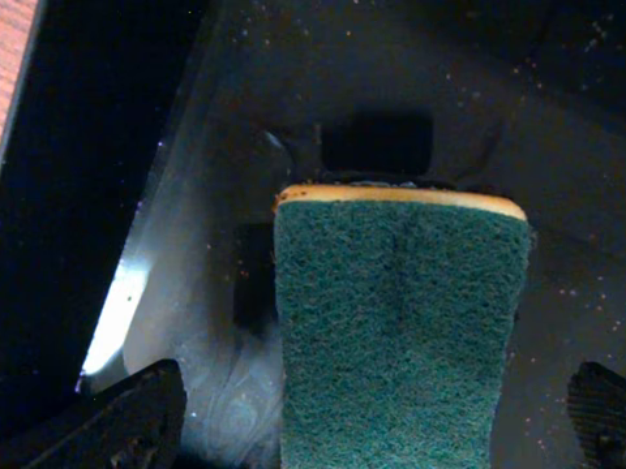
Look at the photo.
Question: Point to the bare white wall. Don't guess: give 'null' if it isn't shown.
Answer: null

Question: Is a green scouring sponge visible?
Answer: Yes.

